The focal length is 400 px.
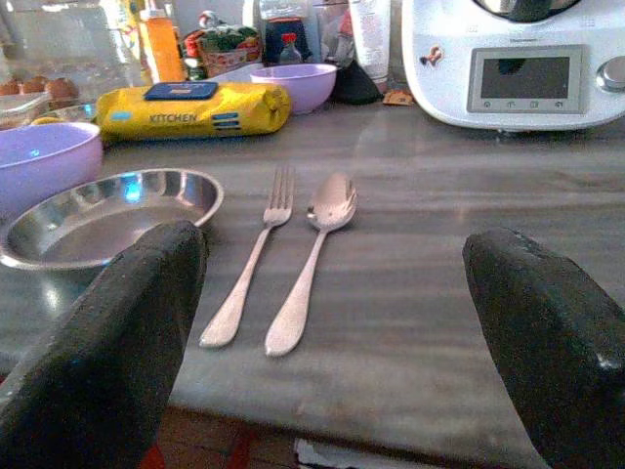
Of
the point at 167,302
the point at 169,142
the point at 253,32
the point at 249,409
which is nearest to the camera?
the point at 167,302

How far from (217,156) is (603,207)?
39.0 centimetres

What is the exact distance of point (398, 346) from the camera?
0.670 feet

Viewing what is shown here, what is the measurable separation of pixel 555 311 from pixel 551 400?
0.016m

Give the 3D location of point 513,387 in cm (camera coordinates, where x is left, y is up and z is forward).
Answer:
(-4.1, -3.2, 8.0)

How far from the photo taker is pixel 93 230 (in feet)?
1.047

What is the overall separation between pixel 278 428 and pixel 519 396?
132mm

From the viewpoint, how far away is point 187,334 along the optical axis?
89 mm

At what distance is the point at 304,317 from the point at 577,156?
355mm

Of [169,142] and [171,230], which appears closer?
[171,230]

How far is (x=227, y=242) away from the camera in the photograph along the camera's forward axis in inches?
11.91

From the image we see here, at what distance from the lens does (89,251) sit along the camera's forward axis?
29.4 centimetres

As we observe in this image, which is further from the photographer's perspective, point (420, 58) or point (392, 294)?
point (420, 58)

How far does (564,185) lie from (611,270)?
5.16 inches

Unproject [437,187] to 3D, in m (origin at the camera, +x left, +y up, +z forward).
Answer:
(-0.115, 0.039, 0.366)

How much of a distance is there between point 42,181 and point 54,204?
0.071 ft

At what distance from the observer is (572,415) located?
62 mm

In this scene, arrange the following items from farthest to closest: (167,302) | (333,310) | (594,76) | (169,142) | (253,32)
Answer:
(253,32) → (169,142) → (594,76) → (333,310) → (167,302)

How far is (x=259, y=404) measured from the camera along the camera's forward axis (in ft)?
0.609

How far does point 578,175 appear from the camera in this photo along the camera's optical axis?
1.207 ft

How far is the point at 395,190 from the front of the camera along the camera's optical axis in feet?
1.197

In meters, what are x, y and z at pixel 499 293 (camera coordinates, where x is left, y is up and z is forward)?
(-0.039, -0.014, 0.083)

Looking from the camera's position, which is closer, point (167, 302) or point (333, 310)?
point (167, 302)
